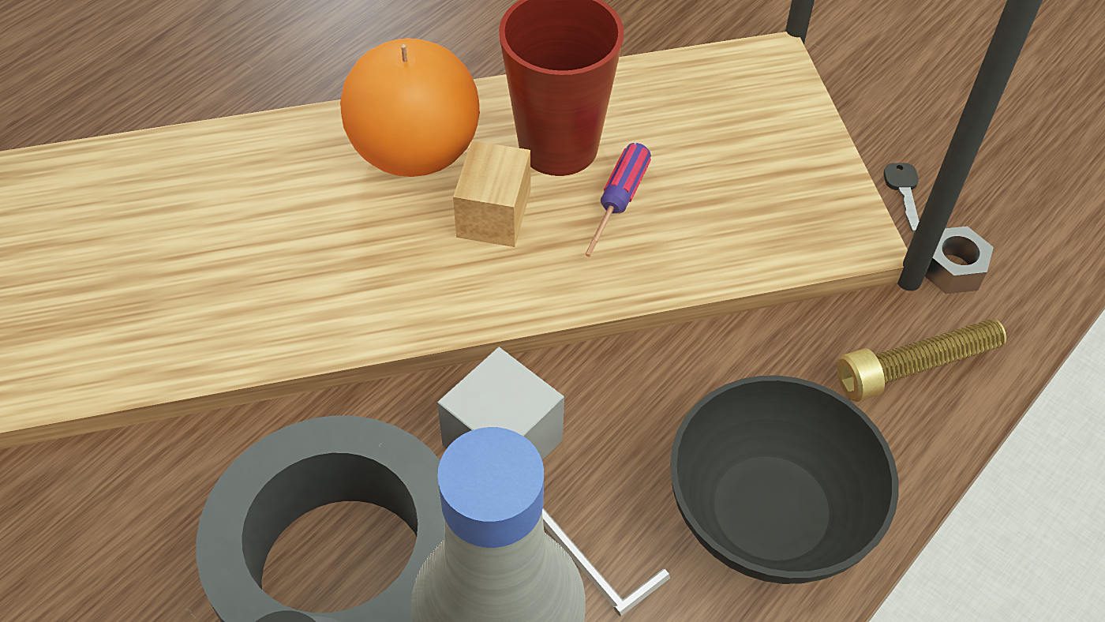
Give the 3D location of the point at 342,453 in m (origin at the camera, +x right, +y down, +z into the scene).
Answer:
(-0.095, 0.065, 0.559)

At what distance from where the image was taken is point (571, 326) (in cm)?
64.2

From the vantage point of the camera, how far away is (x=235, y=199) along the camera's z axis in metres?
0.689

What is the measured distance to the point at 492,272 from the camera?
661mm

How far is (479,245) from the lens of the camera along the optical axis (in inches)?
26.47

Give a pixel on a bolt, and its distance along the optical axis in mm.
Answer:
[914, 357], 629 mm

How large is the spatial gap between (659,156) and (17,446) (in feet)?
1.233

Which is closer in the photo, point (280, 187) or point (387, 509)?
point (387, 509)

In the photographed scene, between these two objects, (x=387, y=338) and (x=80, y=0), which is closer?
(x=387, y=338)

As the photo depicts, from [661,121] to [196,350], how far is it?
0.969 feet

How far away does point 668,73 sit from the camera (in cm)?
75.2

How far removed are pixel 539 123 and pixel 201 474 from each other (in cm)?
25.2

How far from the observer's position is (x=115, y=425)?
0.618 m

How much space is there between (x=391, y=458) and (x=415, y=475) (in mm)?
15

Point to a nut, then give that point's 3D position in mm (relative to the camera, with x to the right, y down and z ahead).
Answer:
(965, 250), at (229, -33, 683)

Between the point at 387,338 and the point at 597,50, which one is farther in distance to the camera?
the point at 597,50

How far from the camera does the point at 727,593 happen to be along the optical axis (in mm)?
573

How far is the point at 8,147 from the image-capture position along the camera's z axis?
729mm

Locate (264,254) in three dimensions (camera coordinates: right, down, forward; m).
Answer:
(-0.155, -0.030, 0.667)
